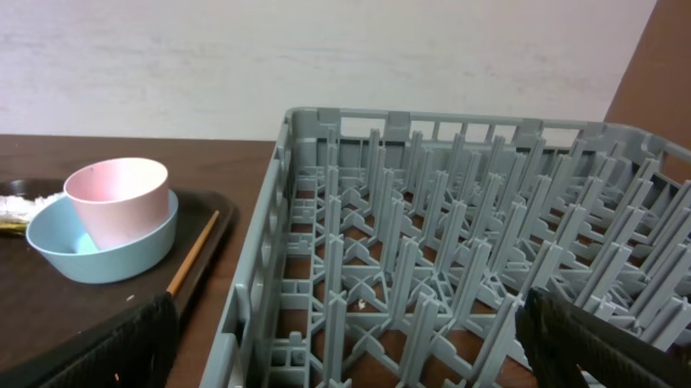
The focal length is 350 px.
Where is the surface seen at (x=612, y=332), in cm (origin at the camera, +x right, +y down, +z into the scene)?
(5.2, 2.7, 6.7)

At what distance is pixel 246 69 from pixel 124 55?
7.16 inches

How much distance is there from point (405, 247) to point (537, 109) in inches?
19.71

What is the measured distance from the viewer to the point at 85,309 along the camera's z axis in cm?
28.1

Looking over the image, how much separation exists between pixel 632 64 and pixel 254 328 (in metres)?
0.700

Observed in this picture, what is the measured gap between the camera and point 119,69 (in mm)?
535

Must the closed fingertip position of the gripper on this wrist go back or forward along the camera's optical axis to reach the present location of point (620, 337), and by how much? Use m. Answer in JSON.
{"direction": "back", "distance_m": 0.030}

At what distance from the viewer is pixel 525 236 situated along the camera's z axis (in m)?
0.370

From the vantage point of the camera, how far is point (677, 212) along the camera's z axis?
13.77 inches

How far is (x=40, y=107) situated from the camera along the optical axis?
0.557 meters

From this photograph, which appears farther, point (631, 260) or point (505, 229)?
point (631, 260)

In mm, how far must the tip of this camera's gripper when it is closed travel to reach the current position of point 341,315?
112

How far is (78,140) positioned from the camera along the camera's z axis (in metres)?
0.561

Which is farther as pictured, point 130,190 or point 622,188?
point 622,188

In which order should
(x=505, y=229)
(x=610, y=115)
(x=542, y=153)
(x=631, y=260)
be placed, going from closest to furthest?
1. (x=505, y=229)
2. (x=631, y=260)
3. (x=542, y=153)
4. (x=610, y=115)

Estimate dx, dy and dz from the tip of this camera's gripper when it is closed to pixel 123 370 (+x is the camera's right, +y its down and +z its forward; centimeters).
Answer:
(-4.7, 0.4, -2.0)

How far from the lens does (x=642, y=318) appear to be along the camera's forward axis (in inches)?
11.10

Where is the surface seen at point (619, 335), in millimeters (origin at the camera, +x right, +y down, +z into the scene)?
(53, 27, 66)

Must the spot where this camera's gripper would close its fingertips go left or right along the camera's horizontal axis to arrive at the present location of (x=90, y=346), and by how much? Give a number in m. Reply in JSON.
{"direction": "left", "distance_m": 0.047}

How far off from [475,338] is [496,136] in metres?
0.266

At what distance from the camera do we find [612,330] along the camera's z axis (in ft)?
0.222

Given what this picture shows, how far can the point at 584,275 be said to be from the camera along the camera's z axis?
1.075 ft

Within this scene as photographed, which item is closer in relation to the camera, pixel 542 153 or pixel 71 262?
pixel 71 262

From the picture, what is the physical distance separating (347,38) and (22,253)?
0.473 meters

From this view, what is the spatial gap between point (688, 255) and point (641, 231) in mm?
174

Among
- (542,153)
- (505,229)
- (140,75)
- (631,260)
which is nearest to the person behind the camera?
(505,229)

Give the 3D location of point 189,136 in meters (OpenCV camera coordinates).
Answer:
(-0.261, -0.096, 0.596)
